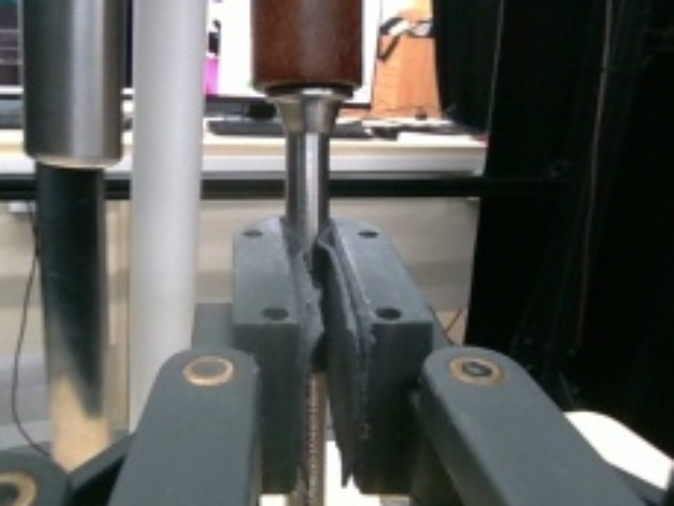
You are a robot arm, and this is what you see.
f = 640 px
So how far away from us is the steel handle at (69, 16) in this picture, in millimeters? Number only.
113
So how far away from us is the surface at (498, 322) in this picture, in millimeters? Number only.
1487
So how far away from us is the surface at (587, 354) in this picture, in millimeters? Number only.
1500
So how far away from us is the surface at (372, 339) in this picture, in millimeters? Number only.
80
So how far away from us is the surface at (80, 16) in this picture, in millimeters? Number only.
113
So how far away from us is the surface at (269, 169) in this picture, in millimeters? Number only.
1233
